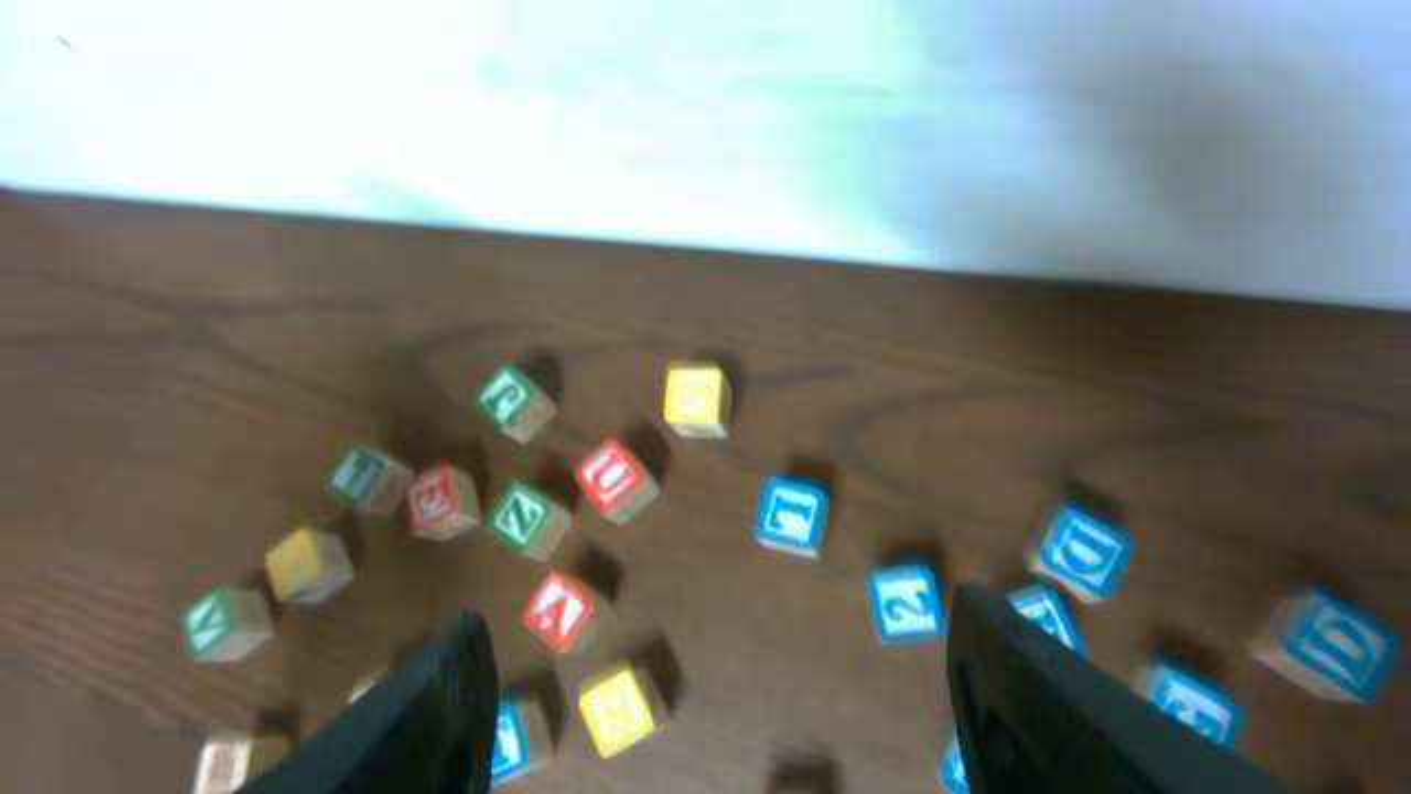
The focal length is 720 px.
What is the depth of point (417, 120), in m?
0.40
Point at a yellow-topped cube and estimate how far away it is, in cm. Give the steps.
Position in the image: (697, 387)
Edge pixels: (696, 362), (696, 435)
Apparent size = 435 - 362 = 73 px
Actual size ≈ 3.9 cm
Distance = focal length · actual size / apparent size = 720 · 3.9 / 73 = 38.5 cm
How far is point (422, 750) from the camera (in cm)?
7.4
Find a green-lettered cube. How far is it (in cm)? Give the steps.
Position in the image: (532, 519)
Edge pixels: (499, 502), (559, 542)
Apparent size = √((559 - 499)² + (542 - 502)²) = 72 px
Actual size ≈ 4.0 cm
Distance = focal length · actual size / apparent size = 720 · 4.0 / 72 = 40.0 cm
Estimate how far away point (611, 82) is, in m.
0.33
